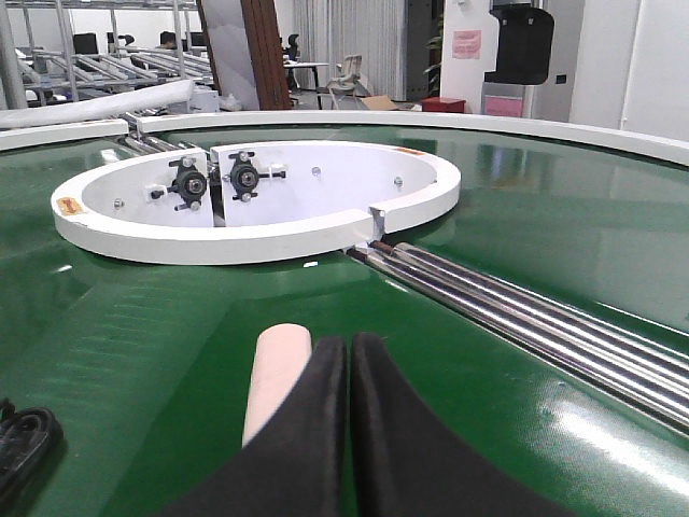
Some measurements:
[request] Depth-wise, which is further back, the surface at <634, 211> or the surface at <95, 315>?
[reply] the surface at <634, 211>
[request] Which object has the greater depth, the surface at <19, 325> or the surface at <475, 255>?
[reply] the surface at <475, 255>
[request] Can you tell if the surface at <577, 401> is more than 11 inches away from the camera? (yes/no)
[reply] yes
[request] How far does the camera sit from the surface at <467, 456>? Answer in inches. No need to be exact. Say it as you would aloud.
[reply] three inches
[request] In this picture, how far from the camera is the surface at <549, 240>? Answer in inches. No need to be exact. Say it as you would aloud.
[reply] twenty-seven inches
